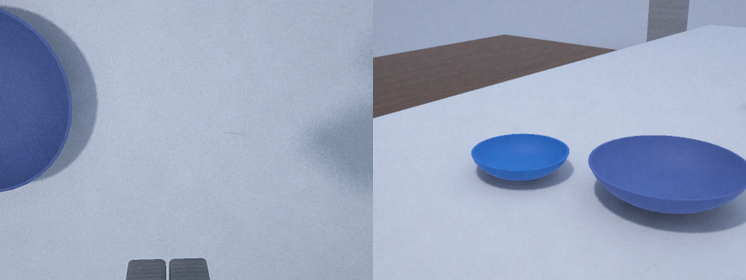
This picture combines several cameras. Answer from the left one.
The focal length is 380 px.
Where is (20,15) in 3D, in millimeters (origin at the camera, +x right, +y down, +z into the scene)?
(-159, -120, 355)

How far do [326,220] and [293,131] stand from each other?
4.35 inches

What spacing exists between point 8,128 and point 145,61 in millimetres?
155

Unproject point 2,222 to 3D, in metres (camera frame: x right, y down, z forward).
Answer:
(-0.202, 0.091, 0.406)

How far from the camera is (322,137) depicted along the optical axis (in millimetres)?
398

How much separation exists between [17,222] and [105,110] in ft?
0.53

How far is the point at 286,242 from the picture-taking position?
1.398 feet

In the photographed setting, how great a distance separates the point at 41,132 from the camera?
37.3 cm

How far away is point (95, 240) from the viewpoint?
0.42m

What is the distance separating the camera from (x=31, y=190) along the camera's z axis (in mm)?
398

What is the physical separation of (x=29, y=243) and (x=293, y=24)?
1.191ft

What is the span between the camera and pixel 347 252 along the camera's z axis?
43.2 centimetres

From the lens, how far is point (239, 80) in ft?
1.25

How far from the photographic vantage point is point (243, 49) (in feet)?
1.22

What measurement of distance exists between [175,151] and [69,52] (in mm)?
146

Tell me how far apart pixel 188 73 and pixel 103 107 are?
9.3 centimetres

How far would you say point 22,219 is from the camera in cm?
40.6

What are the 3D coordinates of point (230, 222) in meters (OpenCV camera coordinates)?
(0.048, 0.090, 0.417)
